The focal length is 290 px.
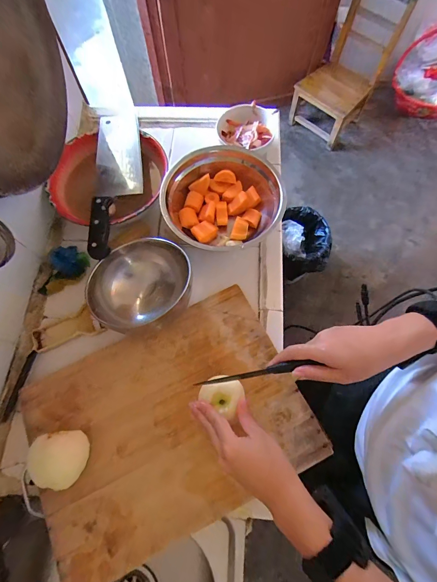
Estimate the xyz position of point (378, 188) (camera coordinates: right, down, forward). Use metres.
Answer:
(0.839, -0.538, 1.540)

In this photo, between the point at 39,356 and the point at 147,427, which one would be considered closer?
the point at 147,427

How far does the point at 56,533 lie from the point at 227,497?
0.23 meters

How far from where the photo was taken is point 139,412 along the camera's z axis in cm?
42.7

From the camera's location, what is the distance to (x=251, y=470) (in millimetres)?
304

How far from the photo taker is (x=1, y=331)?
0.45 m

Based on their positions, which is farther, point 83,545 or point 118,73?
point 118,73

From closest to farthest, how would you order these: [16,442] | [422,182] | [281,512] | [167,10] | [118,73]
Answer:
[281,512] → [16,442] → [167,10] → [422,182] → [118,73]

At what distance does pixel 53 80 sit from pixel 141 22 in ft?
3.57

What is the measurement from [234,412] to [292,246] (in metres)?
0.84

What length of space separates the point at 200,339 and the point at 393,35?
1.74 meters

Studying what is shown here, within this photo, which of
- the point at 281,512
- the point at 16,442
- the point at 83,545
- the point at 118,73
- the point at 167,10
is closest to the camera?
the point at 281,512

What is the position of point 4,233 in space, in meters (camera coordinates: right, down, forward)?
(-0.246, -0.066, 0.336)

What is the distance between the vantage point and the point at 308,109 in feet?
5.07

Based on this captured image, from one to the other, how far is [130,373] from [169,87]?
1.52 m

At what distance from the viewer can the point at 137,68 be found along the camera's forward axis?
1.38 m

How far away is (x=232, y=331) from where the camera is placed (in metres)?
0.46

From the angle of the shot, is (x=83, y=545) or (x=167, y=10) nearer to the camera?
(x=83, y=545)

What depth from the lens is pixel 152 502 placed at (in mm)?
389

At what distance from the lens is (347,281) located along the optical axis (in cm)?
131.3

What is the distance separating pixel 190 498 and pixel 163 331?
230 mm

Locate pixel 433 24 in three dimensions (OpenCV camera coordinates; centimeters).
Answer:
(98.0, -121.4, 133.5)

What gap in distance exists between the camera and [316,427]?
40.4 centimetres
